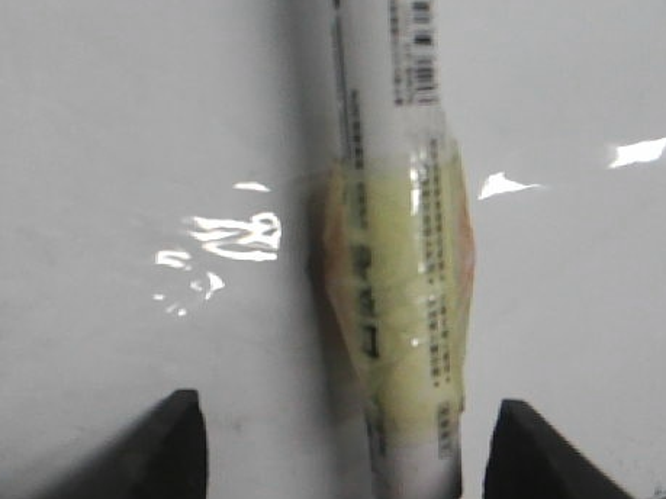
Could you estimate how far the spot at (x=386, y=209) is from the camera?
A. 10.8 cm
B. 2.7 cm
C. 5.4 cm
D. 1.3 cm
A. 10.8 cm

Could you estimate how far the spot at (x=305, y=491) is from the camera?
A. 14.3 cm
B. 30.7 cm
A. 14.3 cm

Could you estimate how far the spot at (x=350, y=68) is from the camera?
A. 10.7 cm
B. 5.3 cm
A. 10.7 cm

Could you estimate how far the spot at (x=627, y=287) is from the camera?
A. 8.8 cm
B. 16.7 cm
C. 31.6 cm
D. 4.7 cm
B. 16.7 cm

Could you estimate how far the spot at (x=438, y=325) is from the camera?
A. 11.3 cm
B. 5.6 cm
A. 11.3 cm

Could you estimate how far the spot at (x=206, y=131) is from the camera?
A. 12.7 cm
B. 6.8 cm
A. 12.7 cm

